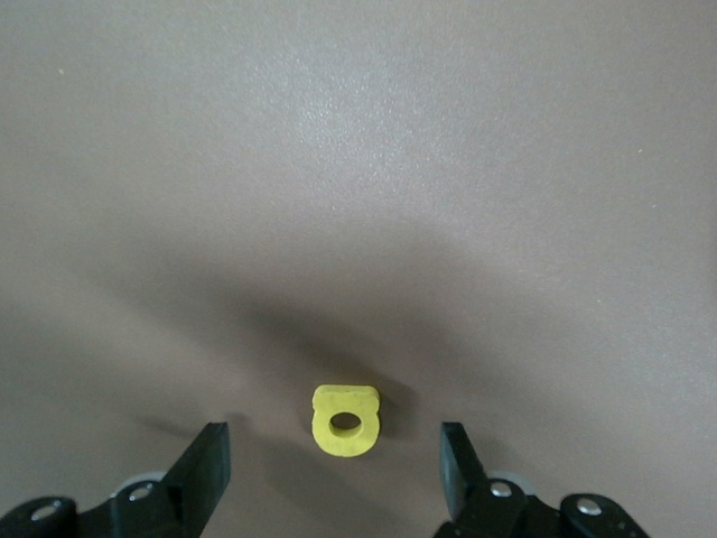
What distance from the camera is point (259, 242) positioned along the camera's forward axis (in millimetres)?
155

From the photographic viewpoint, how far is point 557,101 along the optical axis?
0.148 m

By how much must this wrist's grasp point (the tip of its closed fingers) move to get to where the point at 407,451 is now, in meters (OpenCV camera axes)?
(0.028, 0.006, 0.002)

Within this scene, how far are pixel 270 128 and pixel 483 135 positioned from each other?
0.074 metres

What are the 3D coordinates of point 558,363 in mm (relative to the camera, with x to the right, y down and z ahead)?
(73, 33, 161)

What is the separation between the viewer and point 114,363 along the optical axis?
0.531 ft

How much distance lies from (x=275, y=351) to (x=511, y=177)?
0.346 feet

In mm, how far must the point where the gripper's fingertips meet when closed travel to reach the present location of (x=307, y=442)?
11

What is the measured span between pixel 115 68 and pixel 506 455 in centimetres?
19.9

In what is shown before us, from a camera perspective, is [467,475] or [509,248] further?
[509,248]

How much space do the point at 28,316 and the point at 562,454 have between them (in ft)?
0.683

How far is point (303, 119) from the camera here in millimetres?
149

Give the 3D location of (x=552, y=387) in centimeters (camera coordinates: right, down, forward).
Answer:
(7.2, 4.3, 16.2)

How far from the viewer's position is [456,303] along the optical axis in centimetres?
15.8

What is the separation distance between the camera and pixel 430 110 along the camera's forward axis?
5.85 inches

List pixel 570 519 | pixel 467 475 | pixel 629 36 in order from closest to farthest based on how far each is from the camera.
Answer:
pixel 570 519 → pixel 467 475 → pixel 629 36

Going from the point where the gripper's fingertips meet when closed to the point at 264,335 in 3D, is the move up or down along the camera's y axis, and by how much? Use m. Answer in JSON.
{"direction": "up", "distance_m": 0.039}

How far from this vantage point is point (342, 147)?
5.92 inches

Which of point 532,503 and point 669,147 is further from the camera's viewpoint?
point 669,147

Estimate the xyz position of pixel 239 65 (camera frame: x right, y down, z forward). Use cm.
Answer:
(-4.2, -7.1, 14.7)

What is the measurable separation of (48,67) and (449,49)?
137 millimetres

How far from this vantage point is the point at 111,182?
152 mm

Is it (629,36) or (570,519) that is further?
(629,36)

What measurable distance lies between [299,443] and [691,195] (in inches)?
6.64

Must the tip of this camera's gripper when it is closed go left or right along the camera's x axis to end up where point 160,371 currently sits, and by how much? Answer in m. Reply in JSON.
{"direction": "left", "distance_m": 0.065}

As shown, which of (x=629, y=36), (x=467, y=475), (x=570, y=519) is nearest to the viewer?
(x=570, y=519)

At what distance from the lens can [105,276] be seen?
0.157m
